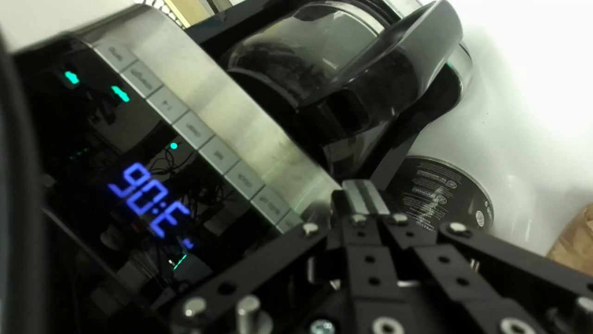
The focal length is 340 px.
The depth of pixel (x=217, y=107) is 6.5 inches.
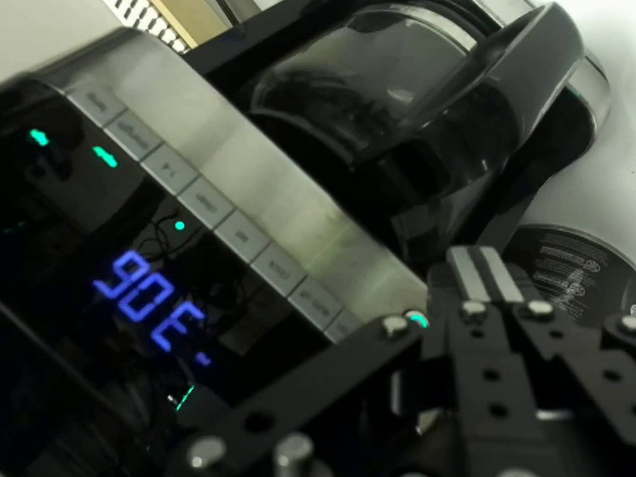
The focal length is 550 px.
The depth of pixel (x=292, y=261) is 7.3 inches.
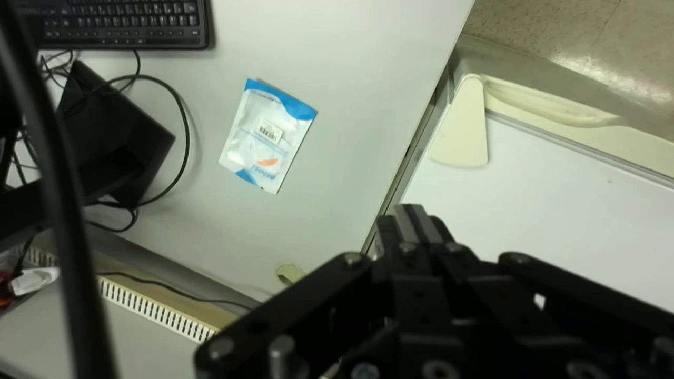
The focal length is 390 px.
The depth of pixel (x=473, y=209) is 21.7 inches.
